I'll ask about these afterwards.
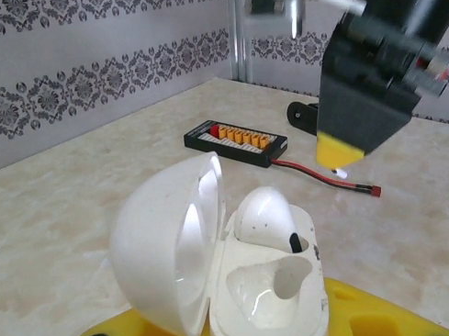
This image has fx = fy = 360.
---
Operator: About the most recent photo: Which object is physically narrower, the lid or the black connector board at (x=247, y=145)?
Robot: lid
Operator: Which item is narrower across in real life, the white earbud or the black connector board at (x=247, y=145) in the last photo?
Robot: white earbud
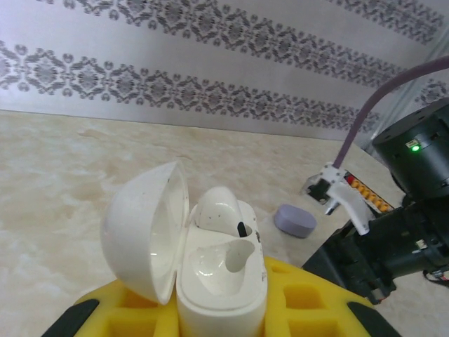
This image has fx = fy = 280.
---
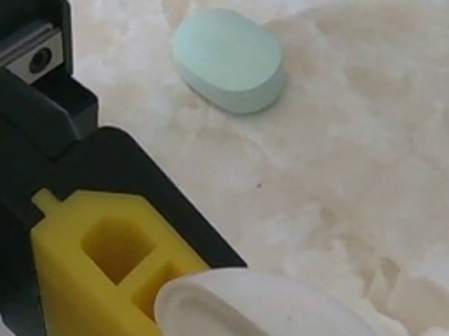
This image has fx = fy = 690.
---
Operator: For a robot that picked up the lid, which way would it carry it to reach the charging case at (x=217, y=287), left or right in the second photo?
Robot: right
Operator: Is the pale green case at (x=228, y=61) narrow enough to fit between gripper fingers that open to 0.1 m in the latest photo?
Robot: yes
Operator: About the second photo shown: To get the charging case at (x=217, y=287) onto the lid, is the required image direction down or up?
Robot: up
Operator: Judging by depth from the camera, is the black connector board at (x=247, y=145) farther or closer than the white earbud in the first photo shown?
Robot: farther
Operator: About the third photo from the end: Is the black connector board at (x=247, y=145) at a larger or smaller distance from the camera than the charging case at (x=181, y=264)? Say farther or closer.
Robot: farther
